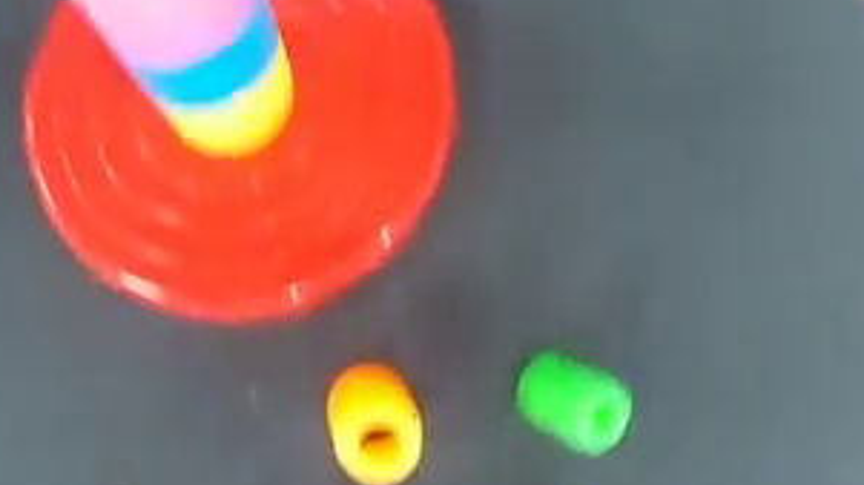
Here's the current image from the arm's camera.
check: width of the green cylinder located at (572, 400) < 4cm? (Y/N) Y.
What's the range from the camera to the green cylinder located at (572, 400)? Approx. 19.6cm.
